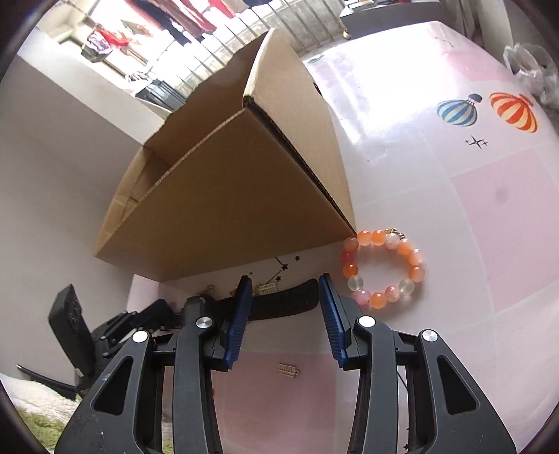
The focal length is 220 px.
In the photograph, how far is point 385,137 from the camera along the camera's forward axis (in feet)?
0.449

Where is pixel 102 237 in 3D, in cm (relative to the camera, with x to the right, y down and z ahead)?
(-25.8, 1.0, 22.0)

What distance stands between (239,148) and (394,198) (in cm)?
9.4

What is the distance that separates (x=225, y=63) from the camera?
1.593 metres

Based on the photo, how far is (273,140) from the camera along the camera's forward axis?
67 mm

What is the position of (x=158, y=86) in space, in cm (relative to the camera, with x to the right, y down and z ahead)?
(-94.1, -105.9, 111.5)

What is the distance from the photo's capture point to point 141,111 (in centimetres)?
89.0

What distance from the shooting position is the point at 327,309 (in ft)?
0.302

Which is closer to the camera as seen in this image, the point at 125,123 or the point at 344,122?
the point at 344,122

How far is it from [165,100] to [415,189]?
1673mm

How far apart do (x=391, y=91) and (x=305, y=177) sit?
6.15 inches

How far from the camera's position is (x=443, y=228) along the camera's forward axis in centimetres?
9.2

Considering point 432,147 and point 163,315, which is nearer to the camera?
point 432,147

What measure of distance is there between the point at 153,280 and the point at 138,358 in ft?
0.842

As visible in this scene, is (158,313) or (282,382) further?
(158,313)

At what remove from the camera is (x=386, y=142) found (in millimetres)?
134

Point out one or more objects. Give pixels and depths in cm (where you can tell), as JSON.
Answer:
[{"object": "small gold charm", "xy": [288, 370], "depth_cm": 10.7}, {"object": "box", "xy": [227, 196]}]

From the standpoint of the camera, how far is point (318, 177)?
9.0 cm
